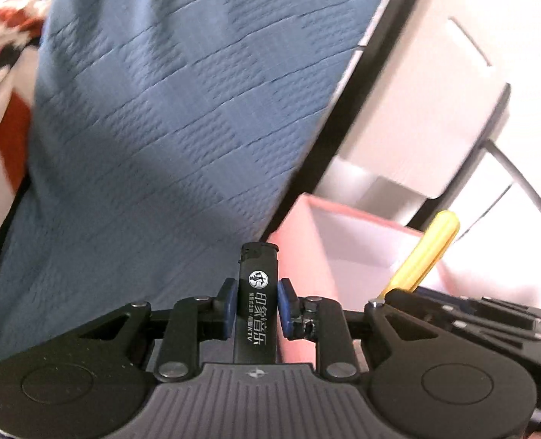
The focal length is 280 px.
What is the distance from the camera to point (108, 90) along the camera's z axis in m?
0.27

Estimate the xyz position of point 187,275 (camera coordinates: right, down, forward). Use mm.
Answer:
(-110, 74, 365)

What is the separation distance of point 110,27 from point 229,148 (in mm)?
214

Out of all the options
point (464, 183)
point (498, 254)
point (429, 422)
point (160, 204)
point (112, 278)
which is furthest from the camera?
point (464, 183)

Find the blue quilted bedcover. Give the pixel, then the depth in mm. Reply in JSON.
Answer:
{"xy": [167, 114], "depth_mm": 308}

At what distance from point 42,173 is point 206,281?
0.28m

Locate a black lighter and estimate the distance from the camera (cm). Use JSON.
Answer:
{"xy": [257, 307], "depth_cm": 13.0}

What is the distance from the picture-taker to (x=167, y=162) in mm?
346

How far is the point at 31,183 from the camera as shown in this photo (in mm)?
284

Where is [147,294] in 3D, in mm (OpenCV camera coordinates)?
(-148, 91, 315)

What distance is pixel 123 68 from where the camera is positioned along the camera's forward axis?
257 mm

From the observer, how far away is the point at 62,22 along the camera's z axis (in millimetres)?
192

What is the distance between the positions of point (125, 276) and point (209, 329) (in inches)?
10.76

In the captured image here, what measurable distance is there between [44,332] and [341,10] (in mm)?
488

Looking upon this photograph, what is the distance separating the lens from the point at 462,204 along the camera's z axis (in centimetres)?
54.7

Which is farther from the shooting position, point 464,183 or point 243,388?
point 464,183

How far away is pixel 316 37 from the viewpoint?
0.28 metres

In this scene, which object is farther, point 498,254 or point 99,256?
point 498,254

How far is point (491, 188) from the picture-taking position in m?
0.49
